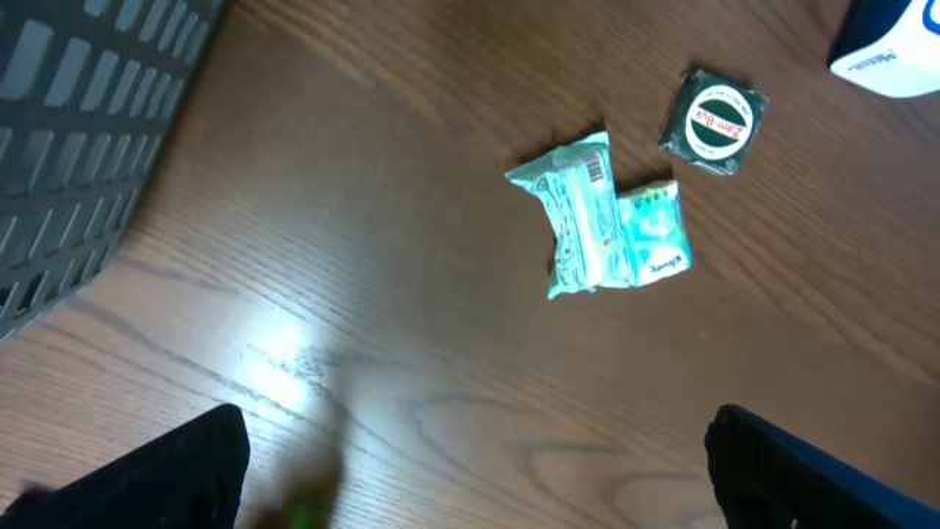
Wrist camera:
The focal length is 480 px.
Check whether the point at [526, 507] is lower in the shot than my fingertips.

yes

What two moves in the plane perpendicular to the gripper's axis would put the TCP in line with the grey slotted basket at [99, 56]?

158 mm to the left; 64 mm up

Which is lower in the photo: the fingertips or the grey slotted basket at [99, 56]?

the fingertips

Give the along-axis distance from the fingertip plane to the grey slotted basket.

147 mm

